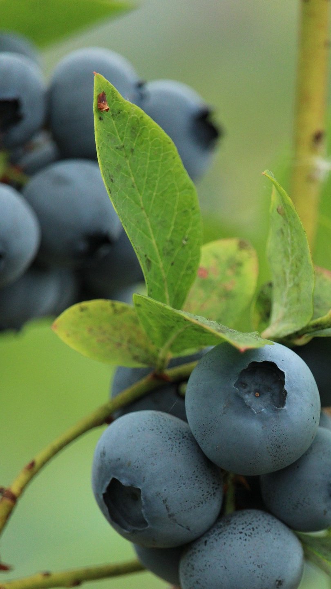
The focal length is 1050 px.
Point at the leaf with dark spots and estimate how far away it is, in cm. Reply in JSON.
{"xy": [149, 194], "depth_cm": 12.0}
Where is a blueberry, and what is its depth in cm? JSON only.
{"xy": [155, 480], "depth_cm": 11.8}
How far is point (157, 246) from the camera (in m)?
0.122
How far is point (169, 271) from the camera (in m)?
0.123
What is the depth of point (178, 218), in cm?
12.3
